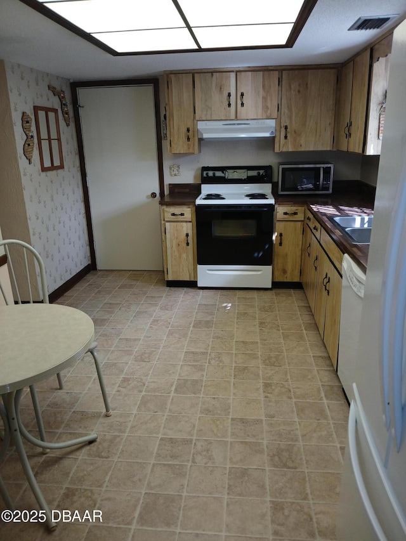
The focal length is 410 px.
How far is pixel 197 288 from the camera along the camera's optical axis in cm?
435

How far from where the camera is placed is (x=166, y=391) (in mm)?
2604

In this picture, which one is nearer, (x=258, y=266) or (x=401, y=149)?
(x=401, y=149)

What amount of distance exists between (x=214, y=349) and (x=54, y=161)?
2.53 metres

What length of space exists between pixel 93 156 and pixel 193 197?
4.18 ft

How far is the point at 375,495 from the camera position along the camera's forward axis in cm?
106

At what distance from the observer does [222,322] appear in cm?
353

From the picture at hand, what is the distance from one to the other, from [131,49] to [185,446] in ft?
9.08

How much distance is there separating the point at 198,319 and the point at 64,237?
1790mm

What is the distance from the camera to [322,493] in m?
1.82

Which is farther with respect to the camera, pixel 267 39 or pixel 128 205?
pixel 128 205

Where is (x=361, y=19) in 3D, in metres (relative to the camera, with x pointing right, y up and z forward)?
(0.91, 1.44, 2.37)

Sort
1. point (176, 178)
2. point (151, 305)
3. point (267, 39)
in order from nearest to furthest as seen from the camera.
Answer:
point (267, 39) < point (151, 305) < point (176, 178)

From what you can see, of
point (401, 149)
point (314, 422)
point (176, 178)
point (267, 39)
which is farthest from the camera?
point (176, 178)

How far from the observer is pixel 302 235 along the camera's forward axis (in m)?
4.04

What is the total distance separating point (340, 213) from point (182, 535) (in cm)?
254

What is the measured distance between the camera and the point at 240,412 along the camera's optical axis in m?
2.38

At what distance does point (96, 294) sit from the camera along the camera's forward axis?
426 centimetres

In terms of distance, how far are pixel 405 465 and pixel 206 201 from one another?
11.1ft

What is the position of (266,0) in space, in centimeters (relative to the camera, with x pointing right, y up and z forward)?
(33, 138, 211)

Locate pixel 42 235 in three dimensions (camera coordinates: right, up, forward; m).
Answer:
(-1.53, 0.33, 3.93)

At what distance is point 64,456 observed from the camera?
6.84 ft
